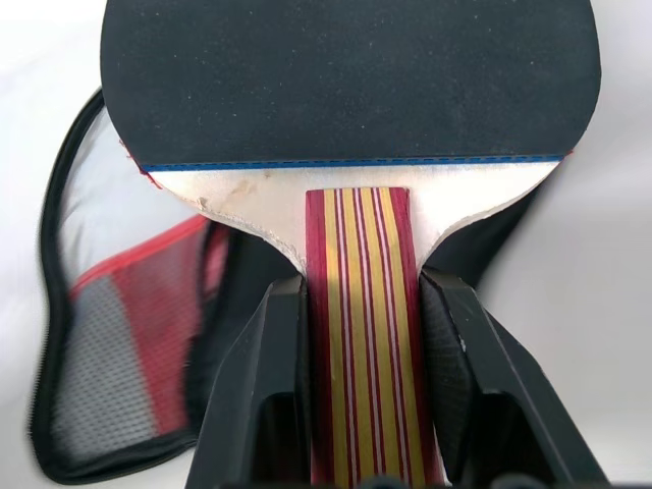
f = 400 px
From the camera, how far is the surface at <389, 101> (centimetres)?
10.4 centimetres.
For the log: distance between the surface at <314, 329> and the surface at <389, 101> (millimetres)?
I get 62 millimetres.
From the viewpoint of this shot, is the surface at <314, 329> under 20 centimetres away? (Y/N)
Y
